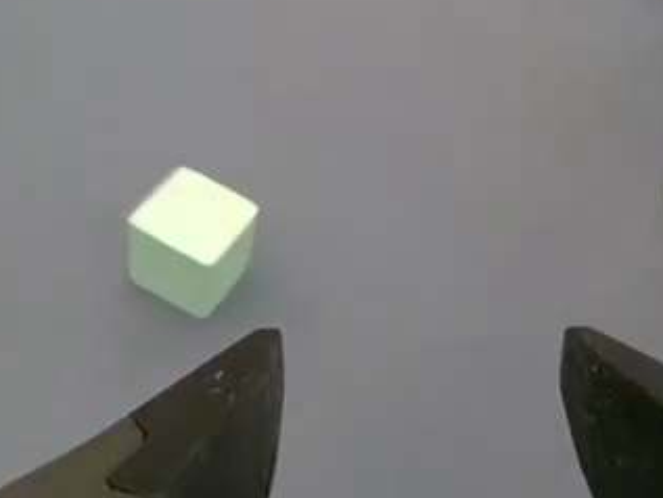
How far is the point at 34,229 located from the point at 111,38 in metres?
0.107

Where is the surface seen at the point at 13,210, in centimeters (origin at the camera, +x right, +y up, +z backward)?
(-10.5, 1.3, -22.9)

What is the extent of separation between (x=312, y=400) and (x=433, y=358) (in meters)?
0.045

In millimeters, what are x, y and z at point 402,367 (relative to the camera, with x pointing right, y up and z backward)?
(24, -39, -222)

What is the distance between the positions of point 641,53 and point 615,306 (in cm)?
19.9

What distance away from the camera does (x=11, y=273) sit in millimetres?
214

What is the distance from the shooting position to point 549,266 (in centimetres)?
26.5

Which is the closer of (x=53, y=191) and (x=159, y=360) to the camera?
(x=159, y=360)

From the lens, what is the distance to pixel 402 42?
0.338m

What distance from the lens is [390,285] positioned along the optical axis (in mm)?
243

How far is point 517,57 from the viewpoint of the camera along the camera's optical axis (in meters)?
0.355

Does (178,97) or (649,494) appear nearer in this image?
(649,494)

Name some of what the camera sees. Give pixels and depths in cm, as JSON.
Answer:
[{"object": "mint cube", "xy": [189, 243], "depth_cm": 20.1}]

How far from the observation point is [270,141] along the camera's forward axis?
0.904ft

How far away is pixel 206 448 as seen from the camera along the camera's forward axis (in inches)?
2.74

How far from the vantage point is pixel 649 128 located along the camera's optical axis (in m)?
0.339

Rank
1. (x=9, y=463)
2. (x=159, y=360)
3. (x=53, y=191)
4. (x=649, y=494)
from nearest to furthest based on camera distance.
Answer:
(x=649, y=494)
(x=9, y=463)
(x=159, y=360)
(x=53, y=191)

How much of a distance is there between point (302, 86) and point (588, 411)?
233 mm
